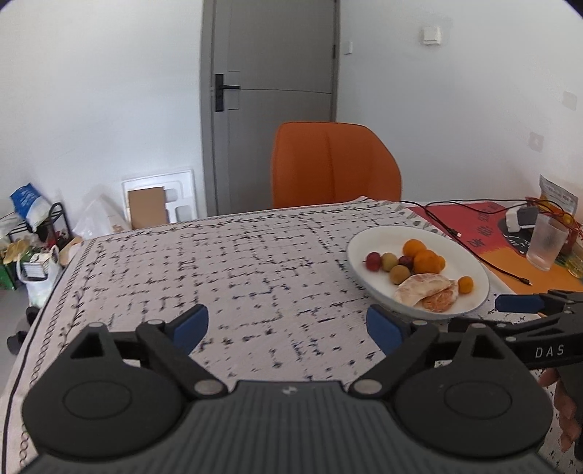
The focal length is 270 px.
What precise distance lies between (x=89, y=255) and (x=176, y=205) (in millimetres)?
1299

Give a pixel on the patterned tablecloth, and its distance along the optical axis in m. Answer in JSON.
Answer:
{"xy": [219, 274], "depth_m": 0.349}

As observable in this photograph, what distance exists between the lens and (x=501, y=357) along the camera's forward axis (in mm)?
63

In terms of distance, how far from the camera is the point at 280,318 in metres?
0.288

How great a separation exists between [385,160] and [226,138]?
41.39 inches

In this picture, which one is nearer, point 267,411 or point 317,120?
point 267,411

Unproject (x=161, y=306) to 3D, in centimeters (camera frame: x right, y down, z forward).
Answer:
(-15.0, 7.4, 28.7)

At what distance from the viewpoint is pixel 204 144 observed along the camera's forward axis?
150.3cm

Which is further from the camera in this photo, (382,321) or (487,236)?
(487,236)

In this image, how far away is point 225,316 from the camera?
28.0 cm

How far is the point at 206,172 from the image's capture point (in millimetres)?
1589

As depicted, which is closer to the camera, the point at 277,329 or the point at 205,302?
the point at 277,329

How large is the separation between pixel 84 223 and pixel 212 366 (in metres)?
1.534

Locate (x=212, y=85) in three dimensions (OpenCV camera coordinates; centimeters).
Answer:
(-44.6, -91.9, 135.0)

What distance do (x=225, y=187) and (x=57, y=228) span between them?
3.958 feet

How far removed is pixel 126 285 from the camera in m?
0.317

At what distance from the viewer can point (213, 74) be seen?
131.4 centimetres

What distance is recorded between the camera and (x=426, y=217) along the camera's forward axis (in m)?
0.552
